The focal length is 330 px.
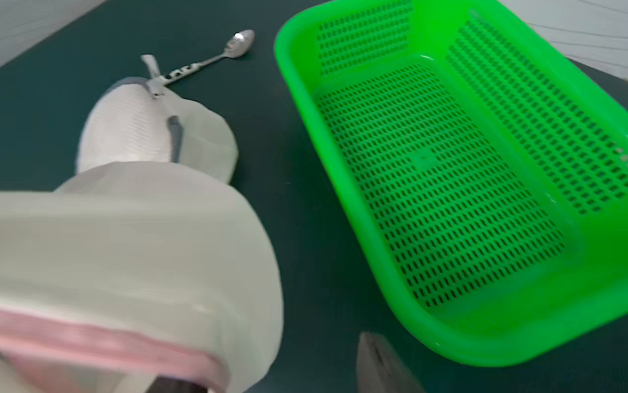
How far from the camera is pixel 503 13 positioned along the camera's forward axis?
402 mm

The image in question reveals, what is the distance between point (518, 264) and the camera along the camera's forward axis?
0.368m

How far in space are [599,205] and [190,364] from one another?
42.5 cm

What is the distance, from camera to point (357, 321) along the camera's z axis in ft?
1.116

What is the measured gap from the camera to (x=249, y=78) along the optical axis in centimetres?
48.5

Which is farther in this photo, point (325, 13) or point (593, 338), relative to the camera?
point (325, 13)

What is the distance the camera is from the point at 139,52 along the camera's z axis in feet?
1.683

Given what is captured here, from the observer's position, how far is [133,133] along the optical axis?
0.314 meters

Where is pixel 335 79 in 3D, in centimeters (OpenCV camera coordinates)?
(2.9, -15.5, 46.0)

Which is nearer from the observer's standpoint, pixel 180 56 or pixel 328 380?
pixel 328 380

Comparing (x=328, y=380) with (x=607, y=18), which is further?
(x=607, y=18)

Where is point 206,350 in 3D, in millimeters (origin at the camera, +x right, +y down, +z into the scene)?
(-29, 38, 89)

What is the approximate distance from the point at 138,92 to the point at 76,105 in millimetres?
227

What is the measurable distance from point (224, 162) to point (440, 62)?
0.333m

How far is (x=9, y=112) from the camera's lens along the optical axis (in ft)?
1.476

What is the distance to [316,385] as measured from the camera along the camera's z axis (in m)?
0.314

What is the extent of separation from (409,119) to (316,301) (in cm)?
25.1

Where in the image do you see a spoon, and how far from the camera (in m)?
[214,58], 0.500 m
